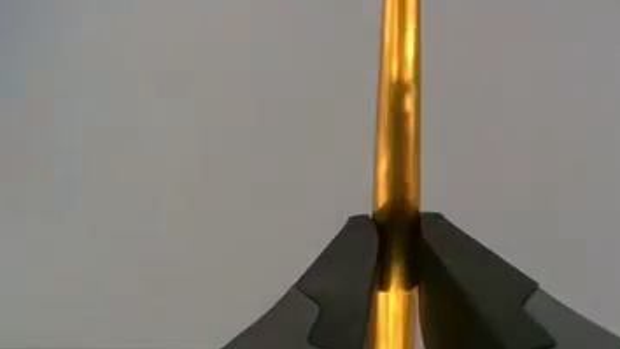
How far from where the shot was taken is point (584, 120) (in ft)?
0.754

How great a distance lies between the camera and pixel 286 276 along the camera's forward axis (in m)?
0.244

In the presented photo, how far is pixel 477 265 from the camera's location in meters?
0.081

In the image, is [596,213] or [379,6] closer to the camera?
[596,213]

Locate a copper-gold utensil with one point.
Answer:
[398, 46]

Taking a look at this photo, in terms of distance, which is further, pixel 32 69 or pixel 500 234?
pixel 32 69

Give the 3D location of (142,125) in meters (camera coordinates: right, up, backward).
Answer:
(-0.078, 0.023, -0.268)

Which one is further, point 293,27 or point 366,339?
point 293,27

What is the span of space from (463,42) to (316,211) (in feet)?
0.323

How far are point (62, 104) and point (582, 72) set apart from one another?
0.240 metres

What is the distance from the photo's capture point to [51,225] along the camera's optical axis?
0.881 feet

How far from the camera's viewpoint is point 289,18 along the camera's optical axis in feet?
0.862

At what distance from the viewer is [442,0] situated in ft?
0.819

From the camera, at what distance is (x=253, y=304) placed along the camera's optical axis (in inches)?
9.64

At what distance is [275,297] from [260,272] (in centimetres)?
1.2

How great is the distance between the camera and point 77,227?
0.266 metres

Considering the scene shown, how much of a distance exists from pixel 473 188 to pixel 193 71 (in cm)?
13.9

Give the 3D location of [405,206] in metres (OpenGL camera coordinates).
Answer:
(0.018, -0.006, -0.104)
